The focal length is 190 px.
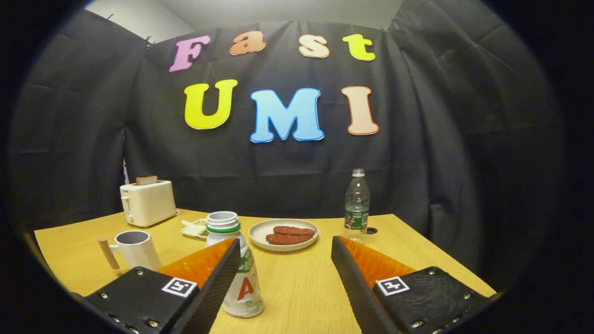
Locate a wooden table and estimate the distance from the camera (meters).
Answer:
(307,298), 0.242 meters

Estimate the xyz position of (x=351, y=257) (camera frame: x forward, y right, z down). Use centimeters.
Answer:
(10.6, 3.5, 6.6)

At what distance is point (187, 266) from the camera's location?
0.284 ft

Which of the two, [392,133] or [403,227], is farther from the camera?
[392,133]

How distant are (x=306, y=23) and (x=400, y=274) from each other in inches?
51.83

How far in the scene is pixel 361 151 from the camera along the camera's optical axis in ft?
2.765

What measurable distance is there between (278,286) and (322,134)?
0.717 m

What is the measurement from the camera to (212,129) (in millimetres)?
859

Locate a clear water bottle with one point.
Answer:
[356, 203]

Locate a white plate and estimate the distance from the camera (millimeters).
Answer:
(284,235), 523 millimeters

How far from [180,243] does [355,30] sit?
1.454 metres

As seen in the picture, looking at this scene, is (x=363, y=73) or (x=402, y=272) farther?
(x=363, y=73)

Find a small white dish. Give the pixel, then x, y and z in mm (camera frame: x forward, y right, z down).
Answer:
(195, 229), at (496, -308, 223)

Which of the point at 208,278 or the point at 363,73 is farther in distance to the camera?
the point at 363,73

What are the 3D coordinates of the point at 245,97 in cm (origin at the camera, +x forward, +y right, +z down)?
(85.3, -24.6, -39.2)

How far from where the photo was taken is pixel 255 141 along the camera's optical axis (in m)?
0.853

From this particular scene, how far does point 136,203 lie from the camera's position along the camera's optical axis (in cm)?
47.4

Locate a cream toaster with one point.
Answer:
[147,203]

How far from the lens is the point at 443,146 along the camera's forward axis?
74.0 centimetres

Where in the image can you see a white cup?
(136, 248)

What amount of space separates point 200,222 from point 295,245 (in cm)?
38.5

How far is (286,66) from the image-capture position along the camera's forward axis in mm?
843

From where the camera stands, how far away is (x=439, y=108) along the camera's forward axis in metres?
0.741
